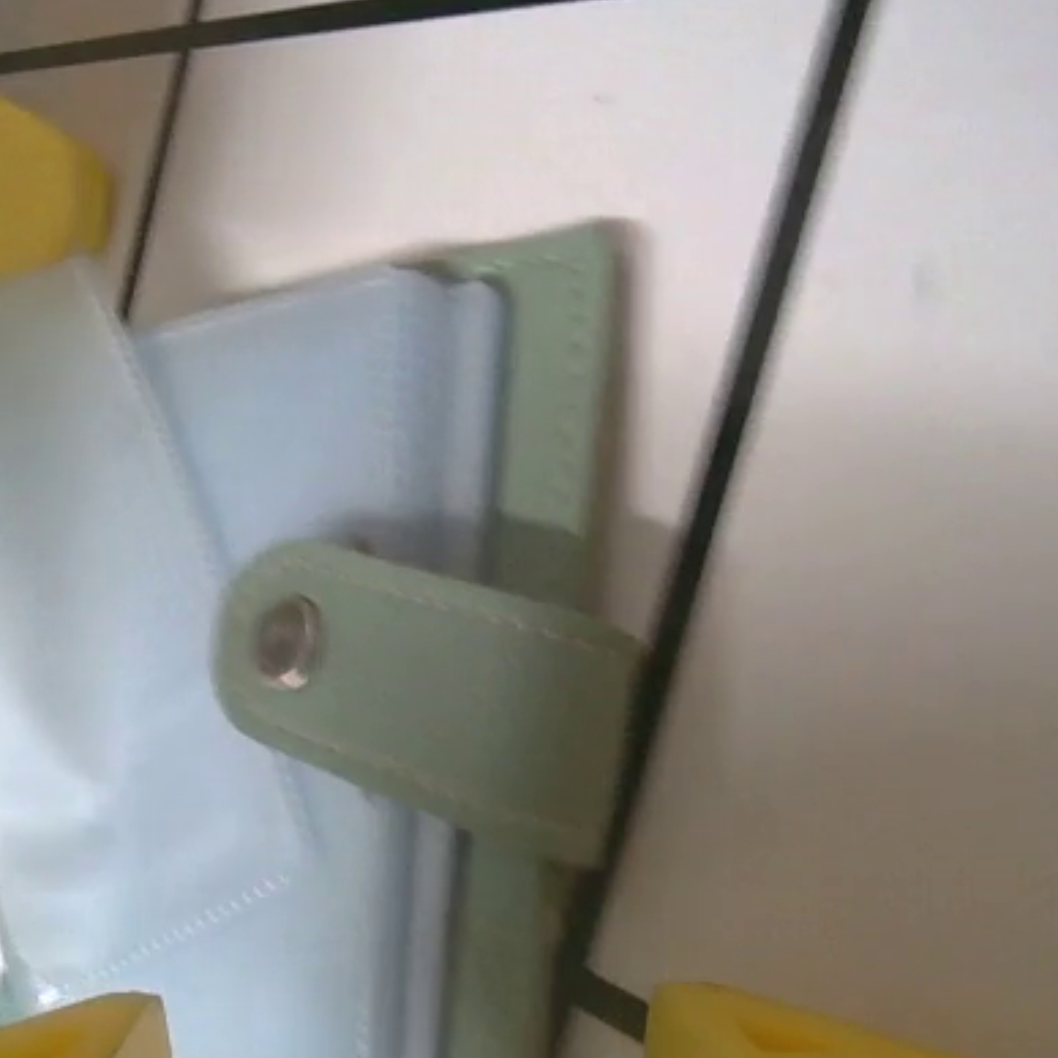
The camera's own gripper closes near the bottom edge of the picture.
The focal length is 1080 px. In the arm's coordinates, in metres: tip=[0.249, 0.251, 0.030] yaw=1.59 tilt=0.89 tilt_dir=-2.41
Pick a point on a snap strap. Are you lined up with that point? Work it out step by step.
Snap strap: pixel (426, 691)
Spot straight below the gripper: (515, 1016)
Error right in the picture ≈ -0.002 m
Error up in the picture ≈ 0.032 m
Picture right, in the arm's axes = (cos(yaw), sin(yaw)) = (cos(1.59), sin(1.59)) = (-0.019, 1.000)
Picture up, in the arm's axes = (-sin(yaw), cos(yaw)) = (-1.000, -0.019)
Move = error right · picture right + error up · picture up = -0.002 · (-0.019, 1.000) + 0.032 · (-1.000, -0.019) = (-0.032, -0.003) m
New position = tip + move = (0.249, 0.251) + (-0.032, -0.003) = (0.217, 0.248) m
Length of the move = √((-0.032)² + (-0.003)²) = 0.032 m
Lined up (within 0.02 m)? 0.032 ≥ 0.02, so no
